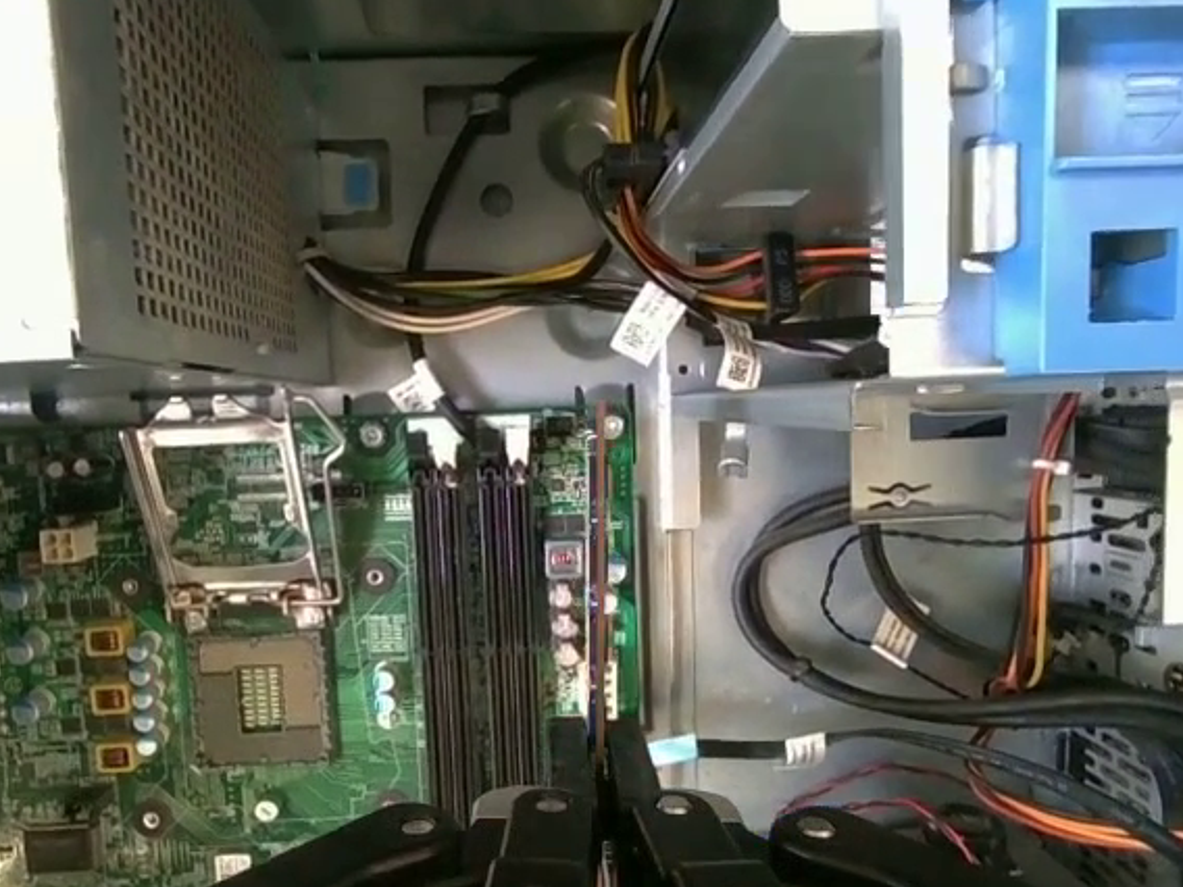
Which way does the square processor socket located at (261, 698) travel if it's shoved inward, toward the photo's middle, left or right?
right
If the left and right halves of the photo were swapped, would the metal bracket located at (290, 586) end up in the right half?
yes
